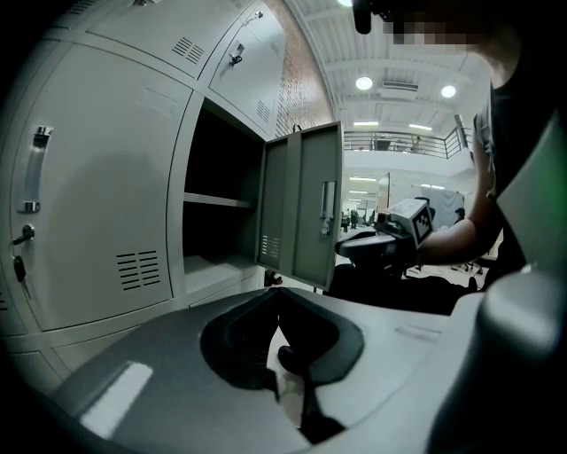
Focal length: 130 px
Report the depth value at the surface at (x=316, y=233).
33.7 cm, roughly.
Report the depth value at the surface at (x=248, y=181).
50.2 cm, roughly.
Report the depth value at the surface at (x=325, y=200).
31.2 cm, roughly.
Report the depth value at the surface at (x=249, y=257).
52.0 cm, roughly.
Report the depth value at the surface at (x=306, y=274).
36.3 cm, roughly.
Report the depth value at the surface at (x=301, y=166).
34.7 cm, roughly.
